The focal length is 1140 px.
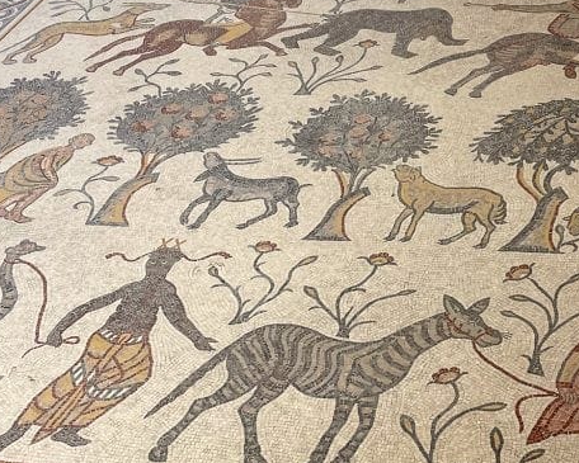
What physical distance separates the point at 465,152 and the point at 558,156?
8.5 inches

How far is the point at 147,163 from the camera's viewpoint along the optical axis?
2.83 metres

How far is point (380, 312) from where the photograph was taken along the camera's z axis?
87.2 inches

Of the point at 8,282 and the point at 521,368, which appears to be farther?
the point at 8,282

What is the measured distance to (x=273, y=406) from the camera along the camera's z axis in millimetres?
2044

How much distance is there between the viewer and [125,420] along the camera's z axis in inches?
81.9

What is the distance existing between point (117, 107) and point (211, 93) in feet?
0.82

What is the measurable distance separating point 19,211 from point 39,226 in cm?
10

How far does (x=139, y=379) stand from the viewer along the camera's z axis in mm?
2163

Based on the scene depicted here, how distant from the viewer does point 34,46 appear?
11.4ft

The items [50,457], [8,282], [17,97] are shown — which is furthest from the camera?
[17,97]

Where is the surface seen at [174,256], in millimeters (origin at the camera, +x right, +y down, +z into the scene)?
(-245, 55, 2475)

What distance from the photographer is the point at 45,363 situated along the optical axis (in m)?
2.24

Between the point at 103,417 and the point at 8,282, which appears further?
the point at 8,282

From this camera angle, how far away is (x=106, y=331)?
229 cm

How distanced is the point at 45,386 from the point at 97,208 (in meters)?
0.61

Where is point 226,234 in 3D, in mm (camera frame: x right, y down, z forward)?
(-137, 6, 2534)

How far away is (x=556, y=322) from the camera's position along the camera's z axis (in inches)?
83.3

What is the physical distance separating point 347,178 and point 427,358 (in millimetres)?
685

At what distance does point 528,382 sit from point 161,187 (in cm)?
110

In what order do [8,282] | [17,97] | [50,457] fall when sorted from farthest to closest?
[17,97]
[8,282]
[50,457]

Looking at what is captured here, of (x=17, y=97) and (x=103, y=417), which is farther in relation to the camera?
(x=17, y=97)

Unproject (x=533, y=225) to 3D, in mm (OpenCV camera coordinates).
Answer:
(518, -14, 2393)
